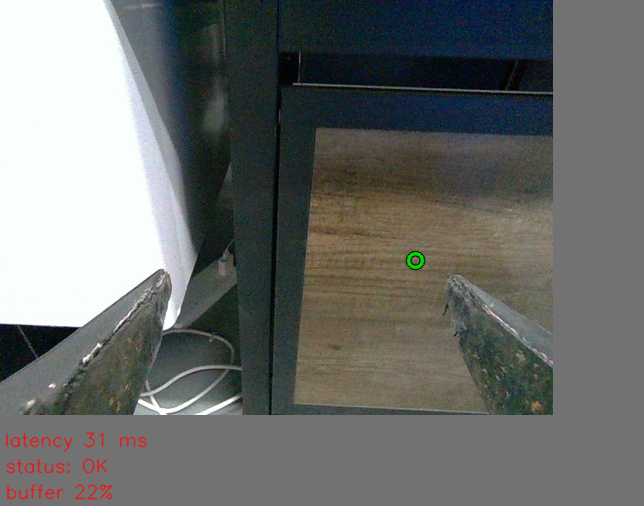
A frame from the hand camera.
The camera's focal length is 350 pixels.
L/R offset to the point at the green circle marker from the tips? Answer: 12.0 centimeters right
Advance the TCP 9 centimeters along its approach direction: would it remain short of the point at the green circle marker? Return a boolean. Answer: true
